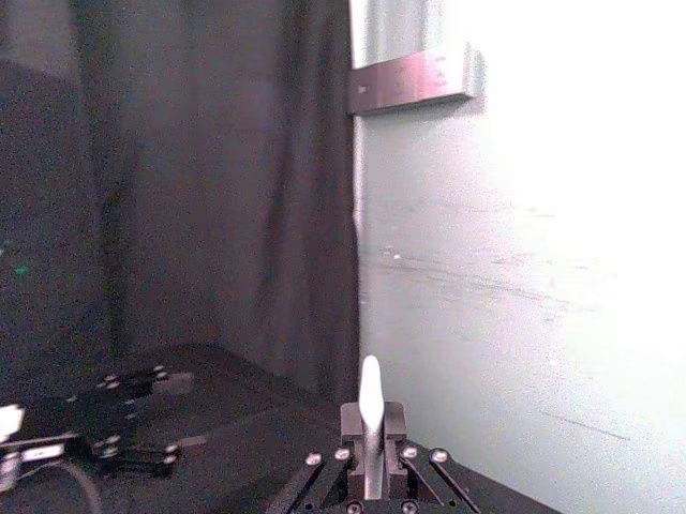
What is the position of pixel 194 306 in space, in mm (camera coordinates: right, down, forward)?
(-296, 98, 845)

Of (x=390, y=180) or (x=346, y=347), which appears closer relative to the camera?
(x=390, y=180)

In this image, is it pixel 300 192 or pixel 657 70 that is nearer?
pixel 657 70

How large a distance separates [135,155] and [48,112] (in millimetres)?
135

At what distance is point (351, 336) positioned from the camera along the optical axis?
0.932 meters

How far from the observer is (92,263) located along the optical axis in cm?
72.2

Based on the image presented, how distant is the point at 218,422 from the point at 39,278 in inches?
15.52

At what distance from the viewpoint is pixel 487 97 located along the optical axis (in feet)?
2.355

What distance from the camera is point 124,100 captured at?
705mm

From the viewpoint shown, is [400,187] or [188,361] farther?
[400,187]

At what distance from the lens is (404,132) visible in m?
0.838

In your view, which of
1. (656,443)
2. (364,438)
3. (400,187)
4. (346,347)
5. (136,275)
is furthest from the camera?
(346,347)

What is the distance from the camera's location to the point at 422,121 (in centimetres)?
80.8

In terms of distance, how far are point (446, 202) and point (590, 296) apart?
288 millimetres

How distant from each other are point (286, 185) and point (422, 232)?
29.6 cm

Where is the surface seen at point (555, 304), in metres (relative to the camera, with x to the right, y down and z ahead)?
(0.343, 0.075, 0.676)

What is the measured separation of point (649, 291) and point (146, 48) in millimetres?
872

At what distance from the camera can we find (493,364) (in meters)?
0.755

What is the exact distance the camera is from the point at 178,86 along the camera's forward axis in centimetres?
74.8

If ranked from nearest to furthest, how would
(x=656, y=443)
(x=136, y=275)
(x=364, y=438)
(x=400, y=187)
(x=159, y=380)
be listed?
(x=364, y=438) < (x=159, y=380) < (x=656, y=443) < (x=136, y=275) < (x=400, y=187)

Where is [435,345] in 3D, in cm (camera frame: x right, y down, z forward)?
(18.4, 17.3, 83.4)

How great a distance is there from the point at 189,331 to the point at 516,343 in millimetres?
621

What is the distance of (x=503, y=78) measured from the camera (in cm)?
69.6
